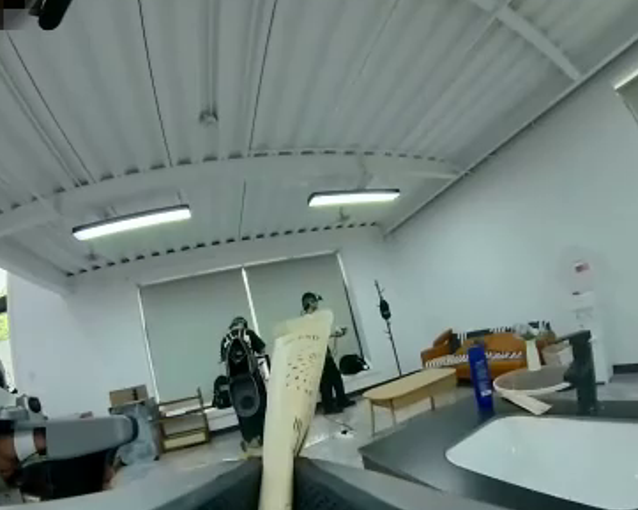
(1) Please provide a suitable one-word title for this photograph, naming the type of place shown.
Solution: Room
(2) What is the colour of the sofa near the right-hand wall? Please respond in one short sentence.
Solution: The sofa is orange-brown.
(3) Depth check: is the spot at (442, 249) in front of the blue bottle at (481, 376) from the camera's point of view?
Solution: no
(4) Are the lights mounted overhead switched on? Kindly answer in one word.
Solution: Yes
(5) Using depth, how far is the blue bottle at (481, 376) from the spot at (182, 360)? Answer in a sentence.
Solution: Taking depth into account, the blue bottle at (481, 376) and the spot at (182, 360) are 4.05 meters apart.
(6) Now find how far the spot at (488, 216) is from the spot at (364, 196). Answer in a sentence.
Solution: Taking depth into account, the spot at (364, 196) and the spot at (488, 216) are 1.72 meters apart.
